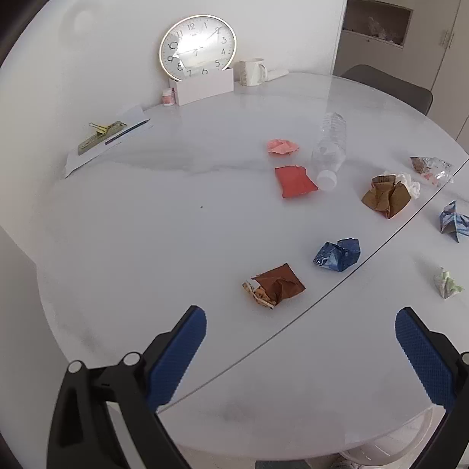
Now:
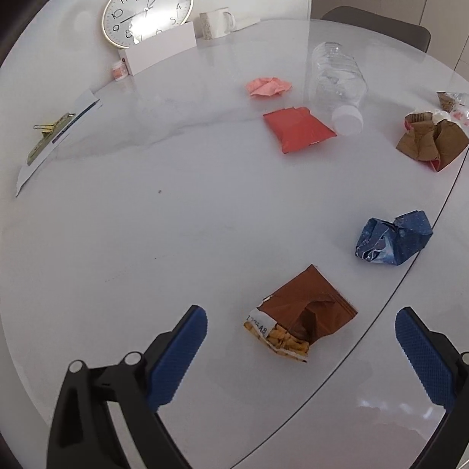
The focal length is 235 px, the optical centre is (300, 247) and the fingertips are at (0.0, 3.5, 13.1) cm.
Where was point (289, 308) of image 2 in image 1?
[268, 279]
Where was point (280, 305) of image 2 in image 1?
[264, 277]
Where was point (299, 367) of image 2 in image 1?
[268, 312]
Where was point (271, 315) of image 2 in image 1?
[258, 281]
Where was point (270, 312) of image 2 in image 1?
[258, 280]
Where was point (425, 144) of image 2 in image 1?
[382, 199]
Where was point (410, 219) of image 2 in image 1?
[346, 242]
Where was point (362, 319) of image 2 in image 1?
[309, 296]
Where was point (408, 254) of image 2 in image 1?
[347, 266]
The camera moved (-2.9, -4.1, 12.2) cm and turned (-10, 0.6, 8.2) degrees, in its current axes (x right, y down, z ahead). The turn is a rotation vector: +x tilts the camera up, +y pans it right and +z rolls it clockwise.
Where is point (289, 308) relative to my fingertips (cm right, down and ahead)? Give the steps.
In image 1: (268, 279)
Lens distortion: small
Without the rotation = (268, 279) rotated by (10, -0.6, -8.2) degrees = (268, 242)
Shift in y = 242 - 308 = -66 px
Pixels from centre = 242 - 247 = -5 px
Depth = (focal length * move down - pixels from centre * move ahead) / shift = (235 * (-4.1) - (-5) * 12.2) / (-66) = (-963.5 - (-61)) / (-66) = -902.5 / (-66) = 13.7 cm
Right of the camera: about -0.7 cm
Down from the camera: about 3.7 cm
From the fingertips = (right, down, depth) - fingertips = (-0.7, 3.7, 13.7) - (0.0, 3.5, 13.1) = (-0.7, 0.2, 0.6) cm
Would closing now pinch that exact spot? maybe
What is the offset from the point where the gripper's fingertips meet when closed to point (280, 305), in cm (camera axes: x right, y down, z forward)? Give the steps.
In image 1: (264, 277)
Lens distortion: small
Without the rotation = (264, 277) rotated by (10, -0.6, -8.2) degrees = (264, 241)
Shift in y = 241 - 305 = -64 px
Pixels from centre = 241 - 247 = -6 px
Depth = (focal length * move down - pixels from centre * move ahead) / shift = (235 * (-4.1) - (-6) * 12.2) / (-64) = (-963.5 - (-73.2)) / (-64) = -890.3 / (-64) = 13.9 cm
Right of the camera = (x - centre x) * depth / focal length = (280 - 300) * 13.9 / 235 = -1.2 cm
Down from the camera = (y - centre y) * depth / focal length = (305 - 247) * 13.9 / 235 = 3.4 cm
From the fingertips = (right, down, depth) - fingertips = (-1.2, 3.4, 13.9) - (0.0, 3.5, 13.1) = (-1.2, -0.1, 0.8) cm
Would closing now pinch that exact spot? maybe
